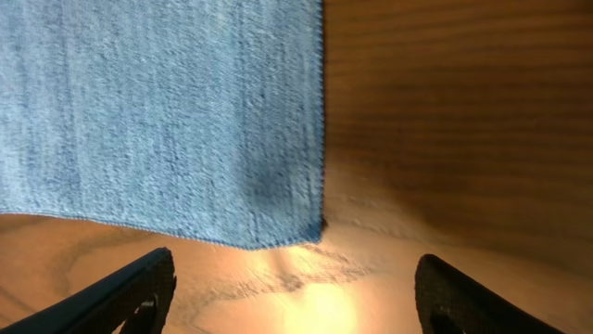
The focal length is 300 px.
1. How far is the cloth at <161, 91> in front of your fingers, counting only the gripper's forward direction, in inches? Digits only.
2.9
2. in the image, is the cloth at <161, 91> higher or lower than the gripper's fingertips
higher
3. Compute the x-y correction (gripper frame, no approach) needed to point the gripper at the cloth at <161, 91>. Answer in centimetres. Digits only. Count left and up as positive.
(6.4, 4.4)
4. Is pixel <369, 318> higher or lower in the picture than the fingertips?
lower
